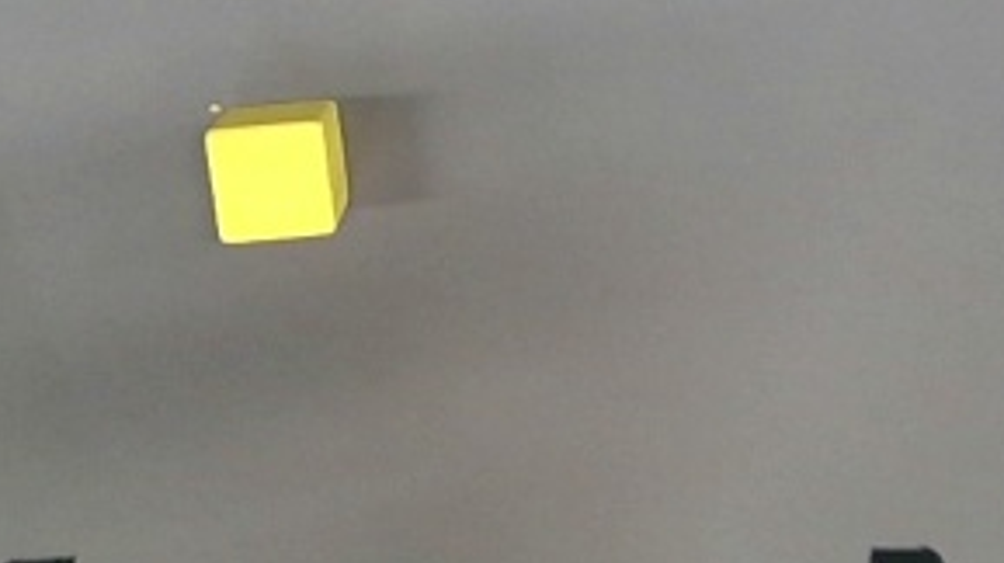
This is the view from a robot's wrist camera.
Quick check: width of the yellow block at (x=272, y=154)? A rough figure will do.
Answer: 2 inches.
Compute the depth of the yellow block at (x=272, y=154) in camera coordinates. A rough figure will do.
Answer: 21 inches.
